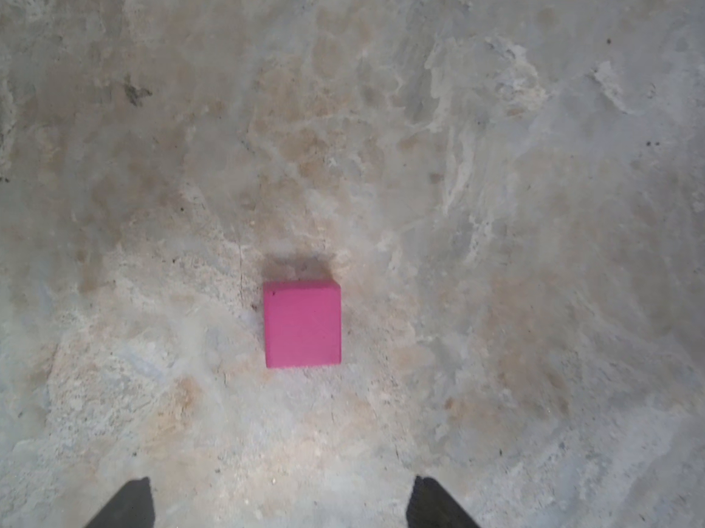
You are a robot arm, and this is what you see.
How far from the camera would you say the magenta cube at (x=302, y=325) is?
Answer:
15.5cm.
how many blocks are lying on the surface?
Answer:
just one
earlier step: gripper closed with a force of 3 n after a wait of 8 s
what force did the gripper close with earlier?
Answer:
3 n
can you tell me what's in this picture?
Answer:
a small pink cube sits on a worn, blotchy grey and tan surface, with two dark gripper tips poking in at the bottom edge.
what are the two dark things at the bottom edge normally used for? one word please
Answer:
gripping
